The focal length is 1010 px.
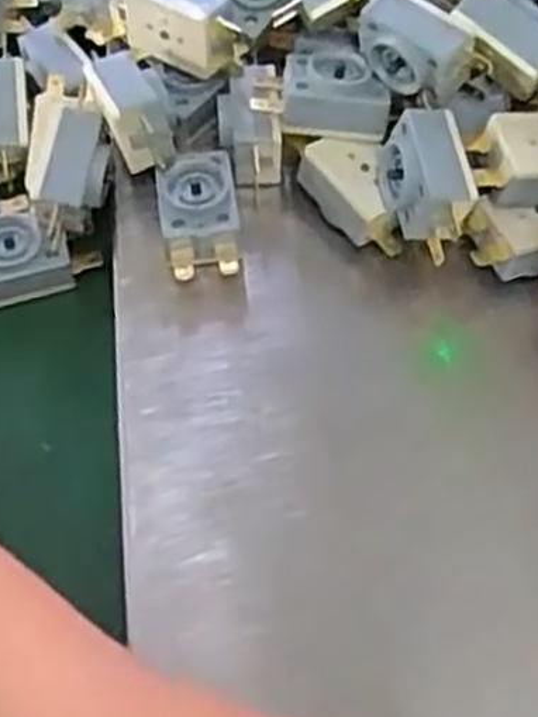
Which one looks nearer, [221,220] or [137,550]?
[137,550]

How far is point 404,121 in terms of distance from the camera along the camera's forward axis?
325mm

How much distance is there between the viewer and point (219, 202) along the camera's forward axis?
0.336 m

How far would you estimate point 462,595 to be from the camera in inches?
11.92

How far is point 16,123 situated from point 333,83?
0.451ft

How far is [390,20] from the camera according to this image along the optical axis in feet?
1.067

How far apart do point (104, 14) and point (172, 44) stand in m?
0.048

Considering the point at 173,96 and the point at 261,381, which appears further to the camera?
the point at 173,96

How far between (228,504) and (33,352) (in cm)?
9.5

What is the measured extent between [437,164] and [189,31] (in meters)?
0.098

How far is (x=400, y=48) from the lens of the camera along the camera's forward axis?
0.329 metres

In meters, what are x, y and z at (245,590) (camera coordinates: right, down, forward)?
(-0.006, 0.065, 0.299)

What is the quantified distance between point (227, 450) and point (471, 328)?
0.100m

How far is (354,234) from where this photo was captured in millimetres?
342

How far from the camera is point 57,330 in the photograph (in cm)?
36.2

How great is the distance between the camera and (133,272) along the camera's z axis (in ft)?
1.144

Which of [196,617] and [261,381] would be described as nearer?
[196,617]

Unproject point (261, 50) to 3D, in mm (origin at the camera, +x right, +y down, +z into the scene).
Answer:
(-3, -115, 369)

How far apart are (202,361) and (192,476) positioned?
0.127ft

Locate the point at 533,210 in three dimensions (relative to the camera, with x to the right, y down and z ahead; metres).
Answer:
(0.091, -0.050, 0.339)

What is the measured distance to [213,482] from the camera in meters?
0.315

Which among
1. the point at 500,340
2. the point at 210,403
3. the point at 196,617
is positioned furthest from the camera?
the point at 500,340

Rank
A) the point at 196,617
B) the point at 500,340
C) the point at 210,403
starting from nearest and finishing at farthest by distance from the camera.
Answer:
1. the point at 196,617
2. the point at 210,403
3. the point at 500,340
